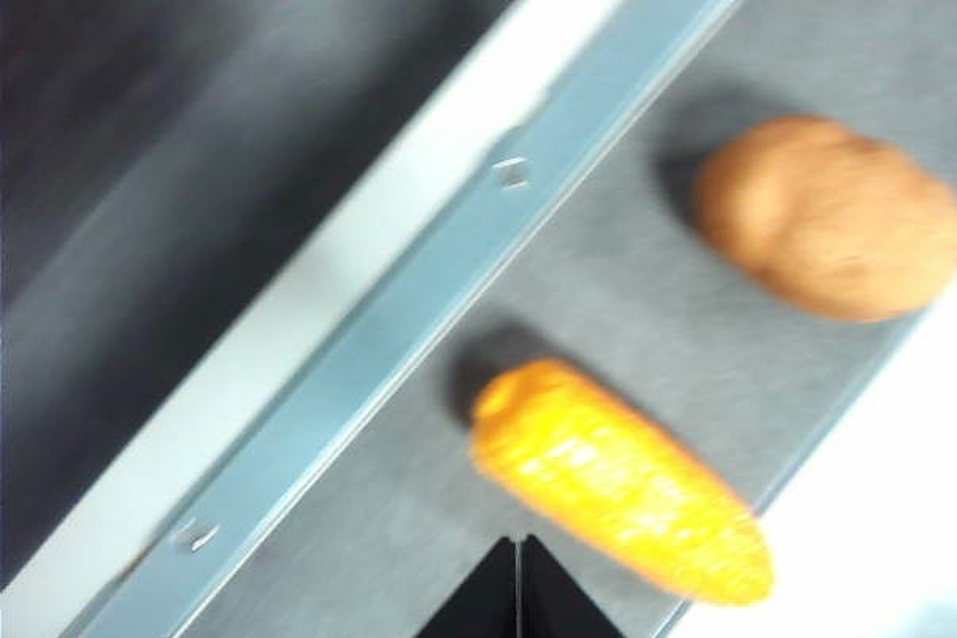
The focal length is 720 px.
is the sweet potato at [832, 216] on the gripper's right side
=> Yes
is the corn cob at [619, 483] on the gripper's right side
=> Yes
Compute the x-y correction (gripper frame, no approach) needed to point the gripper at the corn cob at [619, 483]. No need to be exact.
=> Move the gripper 3 centimetres to the right and 4 centimetres down.
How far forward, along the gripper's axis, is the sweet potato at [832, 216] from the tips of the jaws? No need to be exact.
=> That'd be 12 centimetres.
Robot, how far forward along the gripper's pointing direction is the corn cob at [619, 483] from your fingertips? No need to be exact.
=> About 10 centimetres, forward only.
